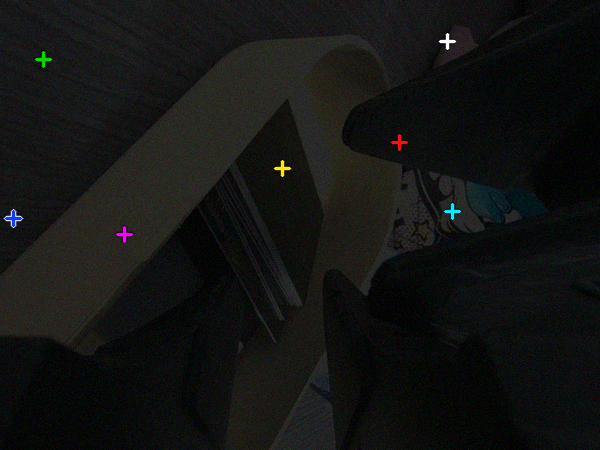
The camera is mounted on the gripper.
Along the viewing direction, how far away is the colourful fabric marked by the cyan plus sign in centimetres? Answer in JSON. {"value_cm": 32.9}
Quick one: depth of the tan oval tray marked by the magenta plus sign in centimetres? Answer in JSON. {"value_cm": 8.7}
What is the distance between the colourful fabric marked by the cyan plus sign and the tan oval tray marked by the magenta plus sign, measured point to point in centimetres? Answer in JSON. {"value_cm": 29.1}
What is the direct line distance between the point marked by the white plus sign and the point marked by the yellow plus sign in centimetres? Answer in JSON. {"value_cm": 20.5}
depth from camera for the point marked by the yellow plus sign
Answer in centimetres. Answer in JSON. {"value_cm": 15.7}
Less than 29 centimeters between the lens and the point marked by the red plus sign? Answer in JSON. {"value": true}
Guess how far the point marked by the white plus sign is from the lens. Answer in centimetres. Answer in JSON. {"value_cm": 29.0}
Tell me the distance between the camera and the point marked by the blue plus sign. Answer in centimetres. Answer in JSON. {"value_cm": 9.7}
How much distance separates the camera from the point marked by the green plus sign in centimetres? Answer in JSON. {"value_cm": 9.4}
